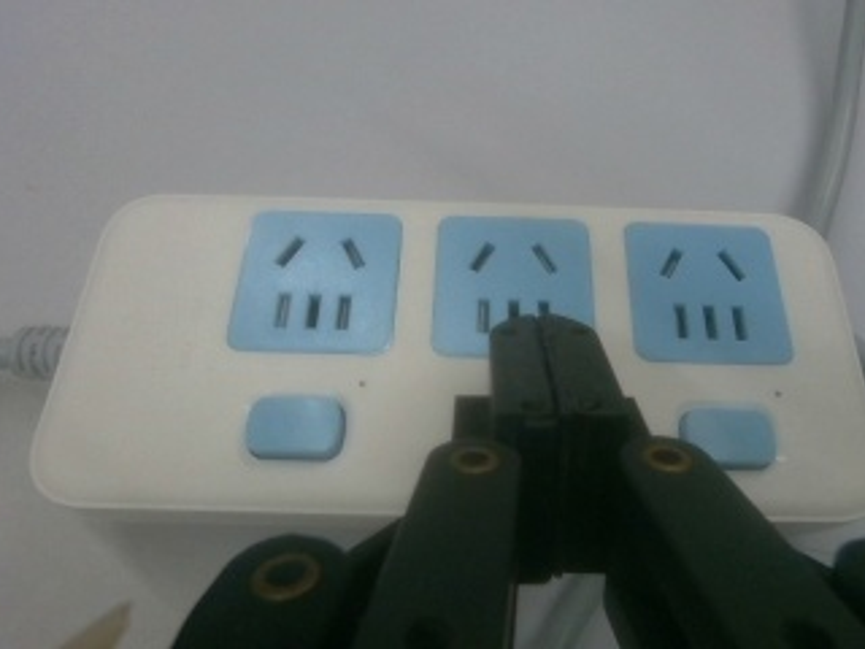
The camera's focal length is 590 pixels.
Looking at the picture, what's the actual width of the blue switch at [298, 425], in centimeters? 1.2 centimeters
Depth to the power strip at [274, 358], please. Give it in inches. 4.7 inches
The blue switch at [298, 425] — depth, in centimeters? 11.1 centimeters
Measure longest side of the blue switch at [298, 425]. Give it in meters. 0.018 meters
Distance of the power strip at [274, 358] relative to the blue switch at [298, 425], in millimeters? 16 millimeters
